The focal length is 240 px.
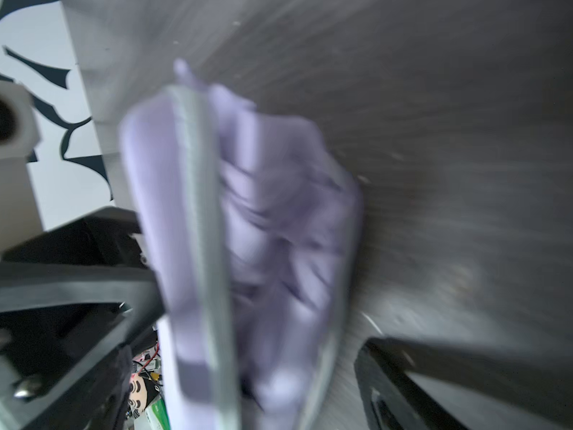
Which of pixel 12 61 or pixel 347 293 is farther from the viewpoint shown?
pixel 12 61

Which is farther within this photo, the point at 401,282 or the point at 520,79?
the point at 401,282

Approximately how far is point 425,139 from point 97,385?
112 mm

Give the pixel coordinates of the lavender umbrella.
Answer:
(278, 222)

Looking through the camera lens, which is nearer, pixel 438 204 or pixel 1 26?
pixel 438 204

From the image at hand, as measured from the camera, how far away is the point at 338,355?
10.8 centimetres

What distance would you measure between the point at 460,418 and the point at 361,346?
3.0 centimetres

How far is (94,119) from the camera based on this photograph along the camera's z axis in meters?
0.500

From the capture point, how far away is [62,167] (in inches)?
19.78

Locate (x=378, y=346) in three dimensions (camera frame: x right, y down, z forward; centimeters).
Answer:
(3.2, 4.4, 9.2)

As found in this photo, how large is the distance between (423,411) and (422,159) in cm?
6.0

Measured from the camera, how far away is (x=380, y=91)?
0.071m

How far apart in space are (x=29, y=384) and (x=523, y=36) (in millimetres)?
176

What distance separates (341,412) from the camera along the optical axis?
116 millimetres

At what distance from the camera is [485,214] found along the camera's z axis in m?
0.062

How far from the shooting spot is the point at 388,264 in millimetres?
82

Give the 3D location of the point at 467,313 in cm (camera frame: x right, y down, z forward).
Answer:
(4.6, 2.4, 7.0)

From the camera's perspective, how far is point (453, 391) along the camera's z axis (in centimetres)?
7.7
